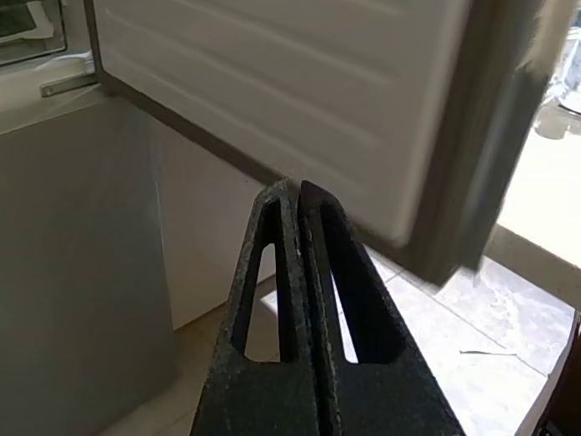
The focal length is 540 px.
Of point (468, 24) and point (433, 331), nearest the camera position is point (468, 24).
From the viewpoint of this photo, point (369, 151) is 45.6 cm away.
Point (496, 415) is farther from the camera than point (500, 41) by 94.2 cm.
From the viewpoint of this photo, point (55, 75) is 77.7 cm away.
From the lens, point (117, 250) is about 94.3 cm away.
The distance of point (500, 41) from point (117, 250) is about 76.0 cm.
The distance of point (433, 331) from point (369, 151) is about 111.9 cm.
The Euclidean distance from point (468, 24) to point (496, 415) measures 115.9 cm.
